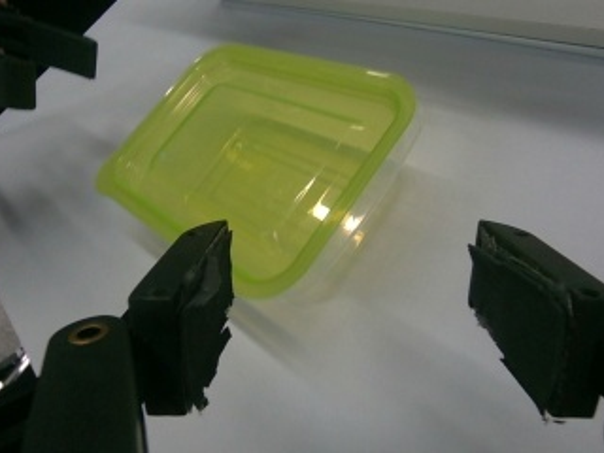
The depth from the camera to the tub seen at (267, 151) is 9.9 inches.
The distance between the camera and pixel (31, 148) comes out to 15.3 inches.
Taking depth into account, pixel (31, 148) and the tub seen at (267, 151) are 10.7 inches apart.
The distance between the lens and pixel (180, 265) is 3.2 inches.
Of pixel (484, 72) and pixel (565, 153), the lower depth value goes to pixel (565, 153).
